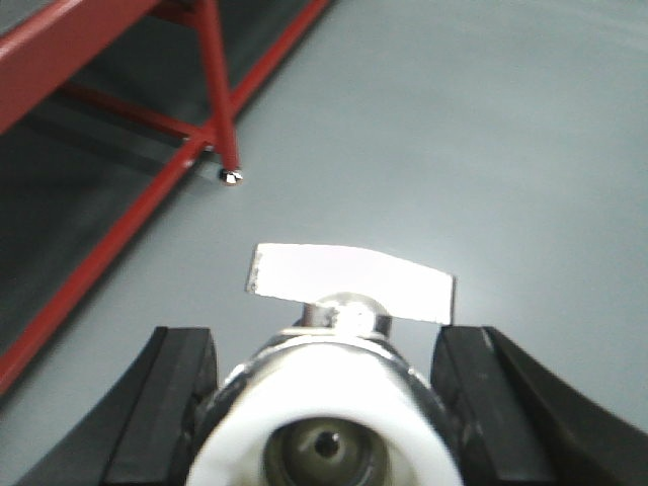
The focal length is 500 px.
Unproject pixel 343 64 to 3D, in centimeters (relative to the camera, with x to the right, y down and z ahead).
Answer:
(7.7, -61.2, 189.2)

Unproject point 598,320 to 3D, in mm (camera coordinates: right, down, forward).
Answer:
(707, 242, 1297)

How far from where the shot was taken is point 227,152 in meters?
1.486

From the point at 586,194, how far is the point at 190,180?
1.220 metres

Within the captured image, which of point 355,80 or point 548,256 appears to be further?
point 355,80

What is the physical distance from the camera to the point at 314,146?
5.369ft

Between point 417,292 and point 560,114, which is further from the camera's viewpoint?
point 560,114

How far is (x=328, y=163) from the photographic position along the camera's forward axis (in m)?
1.593

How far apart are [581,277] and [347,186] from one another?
2.302ft

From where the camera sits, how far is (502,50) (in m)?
1.827

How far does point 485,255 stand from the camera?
142.1 cm

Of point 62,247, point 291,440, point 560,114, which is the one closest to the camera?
point 291,440

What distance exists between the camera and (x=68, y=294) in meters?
1.149

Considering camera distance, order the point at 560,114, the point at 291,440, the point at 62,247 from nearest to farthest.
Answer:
1. the point at 291,440
2. the point at 62,247
3. the point at 560,114

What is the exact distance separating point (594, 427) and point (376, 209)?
56.13 inches

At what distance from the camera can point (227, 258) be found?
54.86 inches

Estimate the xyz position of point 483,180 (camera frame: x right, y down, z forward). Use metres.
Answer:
(0.501, -0.144, 1.574)

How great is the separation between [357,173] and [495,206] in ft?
1.406

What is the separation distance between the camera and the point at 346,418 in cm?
9.7

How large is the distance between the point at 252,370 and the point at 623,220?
1656 mm

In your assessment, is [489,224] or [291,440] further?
[489,224]

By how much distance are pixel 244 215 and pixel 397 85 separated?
30.47 inches

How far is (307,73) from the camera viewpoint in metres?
1.853
